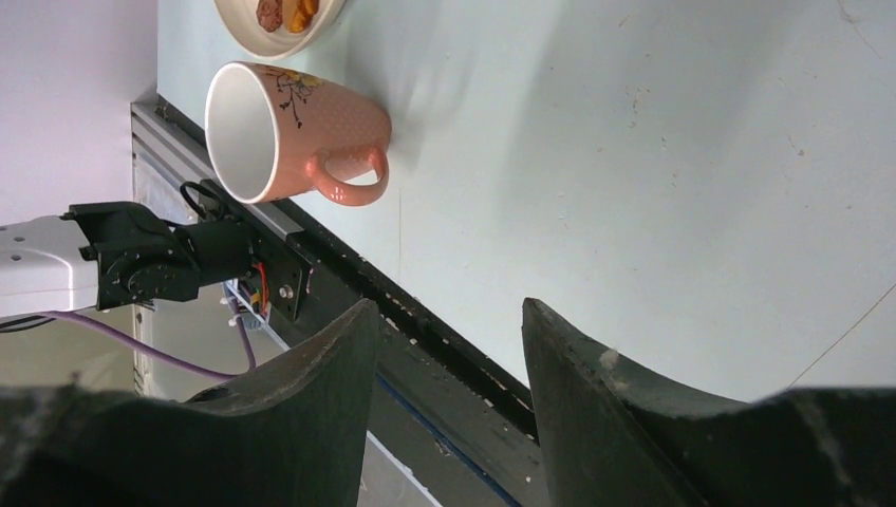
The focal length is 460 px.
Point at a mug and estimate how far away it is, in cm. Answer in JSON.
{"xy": [297, 131], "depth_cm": 25.5}
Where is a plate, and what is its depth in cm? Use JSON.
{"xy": [268, 47], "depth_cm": 37.8}
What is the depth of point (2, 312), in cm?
31.6
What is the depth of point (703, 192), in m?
0.22
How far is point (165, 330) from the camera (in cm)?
69.3
